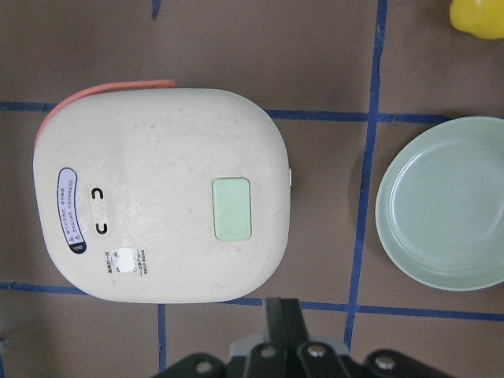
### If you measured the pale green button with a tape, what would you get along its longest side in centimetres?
4

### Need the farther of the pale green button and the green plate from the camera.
green plate

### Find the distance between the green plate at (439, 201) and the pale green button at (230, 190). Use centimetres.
29

